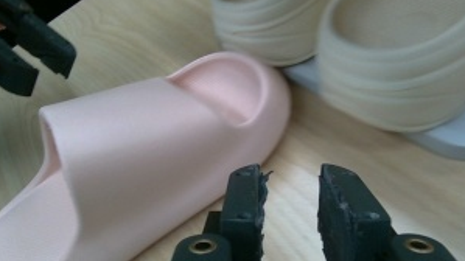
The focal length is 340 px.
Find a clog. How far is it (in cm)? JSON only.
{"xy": [416, 45], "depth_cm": 14.9}
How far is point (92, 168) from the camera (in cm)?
15.8
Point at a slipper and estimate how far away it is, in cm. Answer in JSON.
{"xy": [148, 140], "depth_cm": 17.2}
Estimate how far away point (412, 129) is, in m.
0.179
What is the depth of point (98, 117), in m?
0.169
